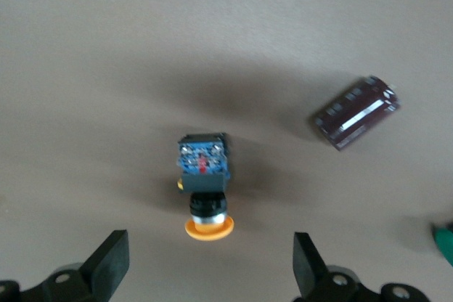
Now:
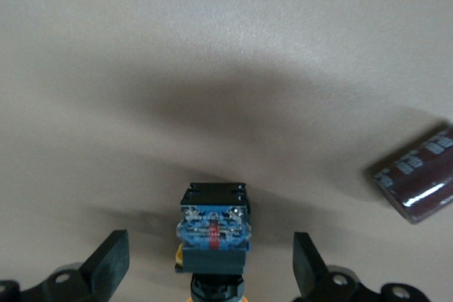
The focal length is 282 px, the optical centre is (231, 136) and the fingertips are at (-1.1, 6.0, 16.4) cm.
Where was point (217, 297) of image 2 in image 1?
[207, 208]
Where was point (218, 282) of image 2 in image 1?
[207, 197]
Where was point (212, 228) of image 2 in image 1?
[200, 159]
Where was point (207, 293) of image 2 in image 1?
[200, 206]
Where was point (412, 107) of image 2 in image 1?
[339, 70]
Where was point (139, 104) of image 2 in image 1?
[150, 87]
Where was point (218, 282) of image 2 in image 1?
[207, 198]
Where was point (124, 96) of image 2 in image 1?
[140, 82]
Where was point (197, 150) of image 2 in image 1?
[189, 111]
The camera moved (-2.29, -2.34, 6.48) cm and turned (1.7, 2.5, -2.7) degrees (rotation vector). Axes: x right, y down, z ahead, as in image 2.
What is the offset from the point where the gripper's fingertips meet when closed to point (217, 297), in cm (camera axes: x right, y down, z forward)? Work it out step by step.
In image 1: (207, 208)
Lens distortion: small
With the camera's turn undone = (207, 208) rotated by (-1.7, -2.5, 2.7) degrees = (191, 216)
Shift in y = 216 - 297 = -81 px
Pixels from centre = 216 - 136 = 80 px
Depth = (focal length * move down - pixels from centre * move ahead) / shift = (282 * (-2.34) - 80 * 6.48) / (-81) = (-659.88 - 518.4) / (-81) = -1178.28 / (-81) = 14.5 cm
Right of the camera = (x - centre x) * depth / focal length = (217 - 231) * 14.5 / 282 = -0.7 cm
Down from the camera = (y - centre y) * depth / focal length = (297 - 136) * 14.5 / 282 = 8.3 cm
From the fingertips = (right, down, depth) - fingertips = (-0.7, 8.3, 14.5) - (-1.1, 6.0, 16.4) = (0.4, 2.3, -1.9) cm
Between the fingers? no
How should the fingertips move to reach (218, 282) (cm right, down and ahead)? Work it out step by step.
In image 1: (207, 197)
Lens distortion: small
With the camera's turn undone = (207, 197) rotated by (-1.7, -2.5, 2.7) degrees = (191, 205)
Shift in y = 205 - 282 = -77 px
Pixels from centre = 205 - 136 = 69 px
Depth = (focal length * move down - pixels from centre * move ahead) / shift = (282 * (-2.34) - 69 * 6.48) / (-77) = (-659.88 - 447.12) / (-77) = -1107 / (-77) = 14.4 cm
Right of the camera = (x - centre x) * depth / focal length = (218 - 231) * 14.4 / 282 = -0.7 cm
Down from the camera = (y - centre y) * depth / focal length = (282 - 136) * 14.4 / 282 = 7.5 cm
From the fingertips = (right, down, depth) - fingertips = (-0.7, 7.5, 14.4) - (-1.1, 6.0, 16.4) = (0.4, 1.5, -2.0) cm
Between the fingers? maybe
